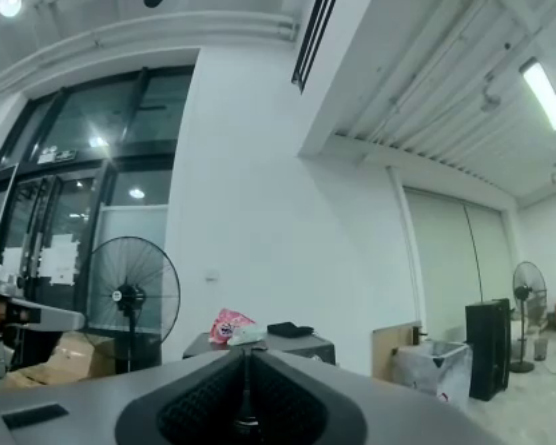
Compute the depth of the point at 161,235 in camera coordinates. Approx. 1.83 metres
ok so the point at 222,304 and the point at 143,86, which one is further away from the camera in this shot The point at 143,86
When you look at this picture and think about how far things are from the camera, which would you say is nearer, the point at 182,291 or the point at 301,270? The point at 182,291
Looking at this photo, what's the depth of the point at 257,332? Approx. 0.84 metres
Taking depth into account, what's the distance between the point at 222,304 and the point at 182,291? Approx. 0.33 metres
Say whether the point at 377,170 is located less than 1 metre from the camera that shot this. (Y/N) N
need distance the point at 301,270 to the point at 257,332 Approx. 0.88 metres
